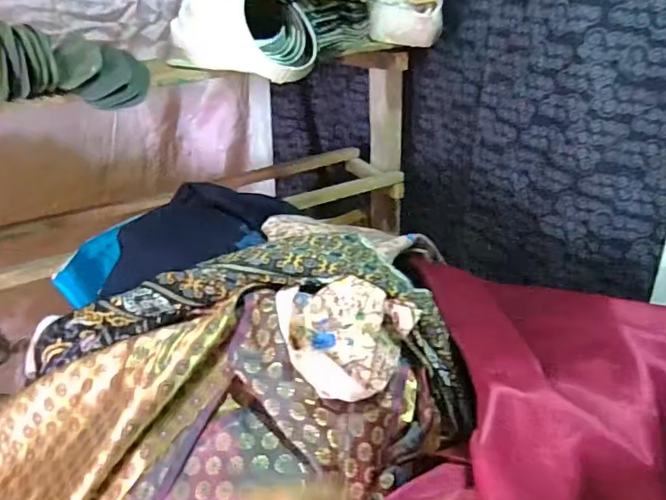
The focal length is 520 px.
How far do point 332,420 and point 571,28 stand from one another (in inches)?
23.03

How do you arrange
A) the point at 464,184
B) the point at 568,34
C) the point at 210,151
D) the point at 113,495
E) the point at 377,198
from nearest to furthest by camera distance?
the point at 113,495 → the point at 568,34 → the point at 464,184 → the point at 377,198 → the point at 210,151

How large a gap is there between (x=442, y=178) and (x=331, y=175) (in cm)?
40.2

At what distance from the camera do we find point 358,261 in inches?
21.39

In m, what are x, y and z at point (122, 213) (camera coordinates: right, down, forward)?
(-0.381, -0.066, 0.927)

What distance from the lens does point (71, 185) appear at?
3.748ft

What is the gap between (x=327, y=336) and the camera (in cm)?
49.7

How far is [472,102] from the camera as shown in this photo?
891 mm

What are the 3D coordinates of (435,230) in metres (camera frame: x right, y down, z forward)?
(0.210, -0.041, 1.057)

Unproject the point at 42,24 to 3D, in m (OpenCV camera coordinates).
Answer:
(-0.563, -0.438, 0.993)

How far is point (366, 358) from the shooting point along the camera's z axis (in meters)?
0.49

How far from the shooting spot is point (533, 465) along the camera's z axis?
40.5 centimetres

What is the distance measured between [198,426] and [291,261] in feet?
0.61

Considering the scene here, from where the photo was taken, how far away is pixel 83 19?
104.4cm

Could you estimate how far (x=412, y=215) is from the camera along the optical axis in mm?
1124

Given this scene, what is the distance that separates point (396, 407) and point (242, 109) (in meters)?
0.96

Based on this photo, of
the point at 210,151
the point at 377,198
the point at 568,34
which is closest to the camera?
the point at 568,34

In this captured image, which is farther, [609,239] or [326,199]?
[326,199]

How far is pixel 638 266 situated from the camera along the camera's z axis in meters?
0.74

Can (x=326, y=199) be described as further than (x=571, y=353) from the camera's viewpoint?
Yes

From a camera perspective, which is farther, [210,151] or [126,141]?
[210,151]

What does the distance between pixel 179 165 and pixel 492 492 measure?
1.05 metres

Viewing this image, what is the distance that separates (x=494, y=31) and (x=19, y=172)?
971 millimetres
